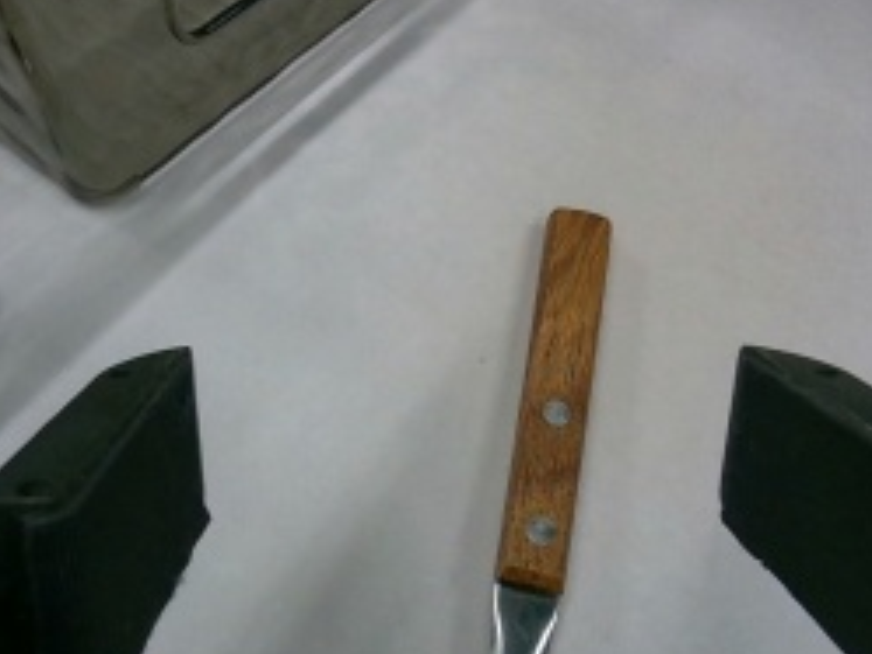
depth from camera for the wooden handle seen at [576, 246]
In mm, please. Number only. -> 188
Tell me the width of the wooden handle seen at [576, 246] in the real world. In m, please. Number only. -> 0.014
